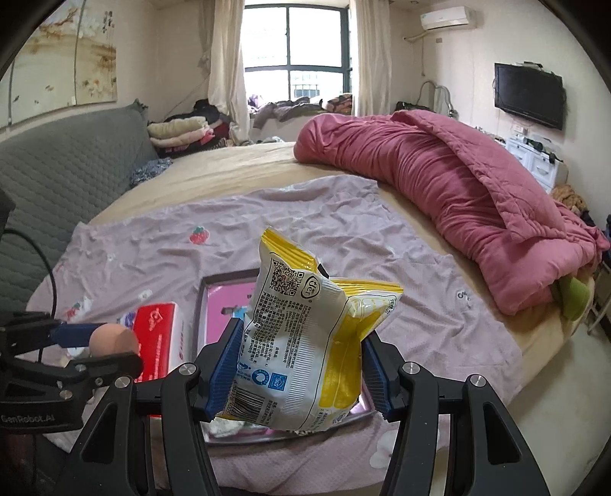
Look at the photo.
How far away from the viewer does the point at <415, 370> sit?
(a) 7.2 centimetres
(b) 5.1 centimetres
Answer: a
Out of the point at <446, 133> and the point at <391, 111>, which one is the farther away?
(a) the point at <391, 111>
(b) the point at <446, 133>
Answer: a
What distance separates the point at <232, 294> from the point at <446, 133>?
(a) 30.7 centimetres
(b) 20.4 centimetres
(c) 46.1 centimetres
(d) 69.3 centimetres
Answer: d
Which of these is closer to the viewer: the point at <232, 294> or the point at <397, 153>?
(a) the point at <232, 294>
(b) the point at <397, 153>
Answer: a
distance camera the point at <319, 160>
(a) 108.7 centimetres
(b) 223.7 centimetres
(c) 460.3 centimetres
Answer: a
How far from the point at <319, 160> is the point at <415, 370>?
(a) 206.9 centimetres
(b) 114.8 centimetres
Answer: b
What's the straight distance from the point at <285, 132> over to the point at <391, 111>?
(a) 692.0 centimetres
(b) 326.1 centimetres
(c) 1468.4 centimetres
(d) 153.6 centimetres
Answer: d
